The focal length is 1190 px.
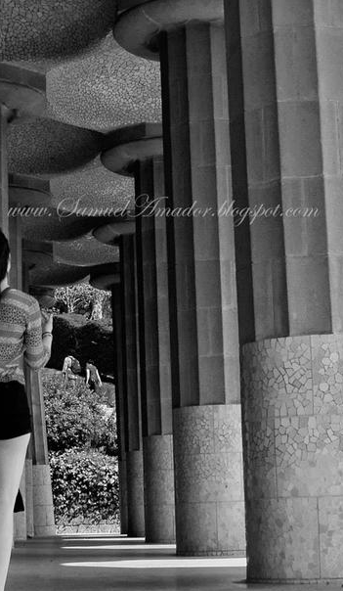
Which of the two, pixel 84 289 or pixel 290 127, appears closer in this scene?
pixel 290 127

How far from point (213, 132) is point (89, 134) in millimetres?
9883

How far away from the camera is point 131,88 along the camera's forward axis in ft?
83.0

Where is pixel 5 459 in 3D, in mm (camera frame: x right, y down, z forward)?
(-880, 867, 6296)

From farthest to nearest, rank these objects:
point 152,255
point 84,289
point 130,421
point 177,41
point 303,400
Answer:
point 84,289
point 130,421
point 152,255
point 177,41
point 303,400

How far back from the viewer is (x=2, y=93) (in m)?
23.7

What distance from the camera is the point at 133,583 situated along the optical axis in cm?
990

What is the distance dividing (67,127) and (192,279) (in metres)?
10.00

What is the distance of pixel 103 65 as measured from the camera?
77.8ft

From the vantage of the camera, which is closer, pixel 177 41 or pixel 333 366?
pixel 333 366

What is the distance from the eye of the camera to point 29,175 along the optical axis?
31.7 meters

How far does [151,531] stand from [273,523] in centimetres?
1510

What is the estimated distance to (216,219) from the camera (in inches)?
768

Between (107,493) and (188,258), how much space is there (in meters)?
38.0

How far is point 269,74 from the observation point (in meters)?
10.1

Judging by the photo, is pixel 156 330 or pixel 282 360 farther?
pixel 156 330

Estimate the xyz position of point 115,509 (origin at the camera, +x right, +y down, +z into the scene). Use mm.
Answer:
(-2618, 10029, 55957)

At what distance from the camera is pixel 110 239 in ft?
121

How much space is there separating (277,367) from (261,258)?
0.96 metres

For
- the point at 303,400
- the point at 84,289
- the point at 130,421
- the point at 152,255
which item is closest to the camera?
the point at 303,400

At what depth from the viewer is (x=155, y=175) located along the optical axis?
2824 centimetres

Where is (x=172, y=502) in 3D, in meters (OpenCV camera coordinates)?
(0.02, 4.15, 23.94)

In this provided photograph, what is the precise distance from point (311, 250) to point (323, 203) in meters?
0.41
